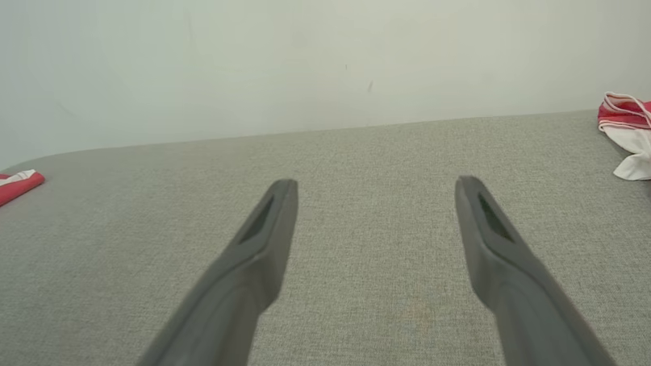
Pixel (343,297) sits twenty-five centimetres from the camera.
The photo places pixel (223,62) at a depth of sixty-six centimetres.
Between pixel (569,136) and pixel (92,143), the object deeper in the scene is pixel (92,143).
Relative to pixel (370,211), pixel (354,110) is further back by thirty-two centimetres.
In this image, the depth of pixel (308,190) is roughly thirty-six centimetres.
